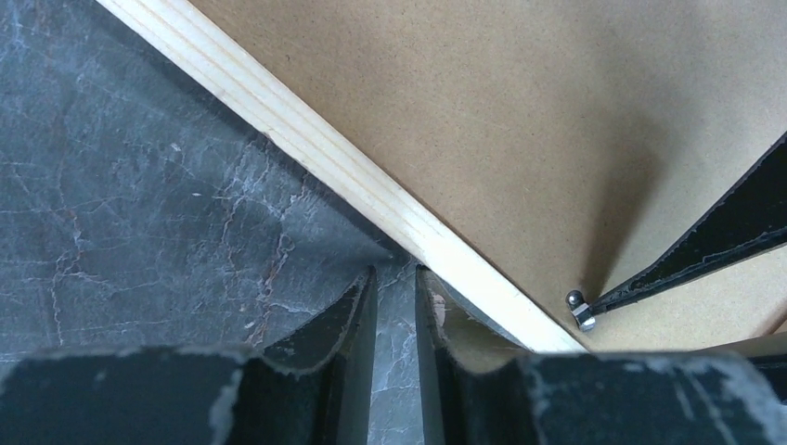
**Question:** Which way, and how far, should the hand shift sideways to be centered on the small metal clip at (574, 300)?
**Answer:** right: 7.5 cm

